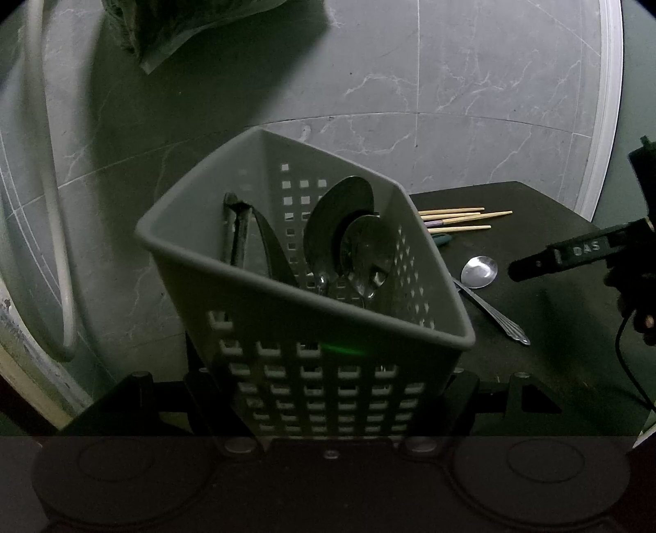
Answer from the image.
Measured from the camera, the spot at x=338, y=114 is 37.4 centimeters away.
Seen from the camera, the spot at x=479, y=67 lies at a depth of 39.4 centimeters.
Looking through the camera, the spot at x=469, y=250 is about 35.9 centimeters away.
